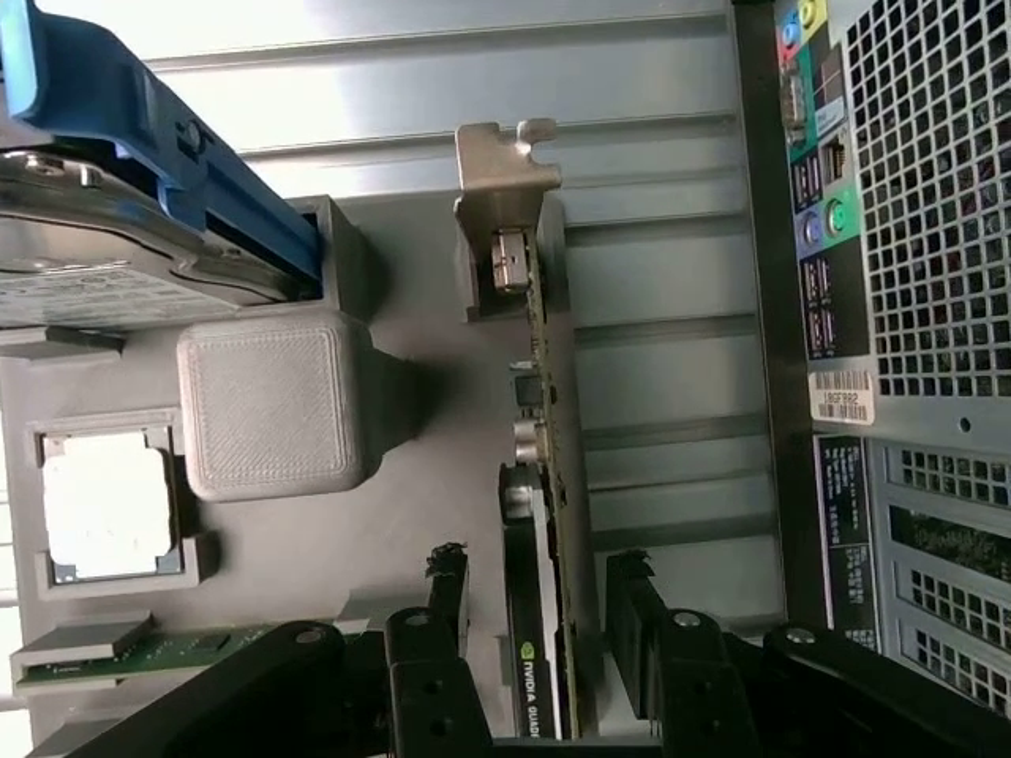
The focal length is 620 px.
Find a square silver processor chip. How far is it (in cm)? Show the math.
Location: (103, 506)
Edges: (100, 435), (115, 577)
Span in the image = √((115 − 100)² + (577 − 435)²) = 143 px
True span ≈ 5.0 cm
Depth = focal length × true span / span in the image = 620 × 5.0 / 143 = 21.7 cm
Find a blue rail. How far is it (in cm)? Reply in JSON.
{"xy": [237, 190], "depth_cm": 13.4}
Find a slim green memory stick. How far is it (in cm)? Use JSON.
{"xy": [176, 651], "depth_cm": 21.5}
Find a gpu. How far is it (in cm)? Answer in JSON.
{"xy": [553, 397], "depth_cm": 16.0}
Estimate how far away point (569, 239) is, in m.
0.242
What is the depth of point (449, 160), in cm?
24.2
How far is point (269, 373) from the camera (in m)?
0.095
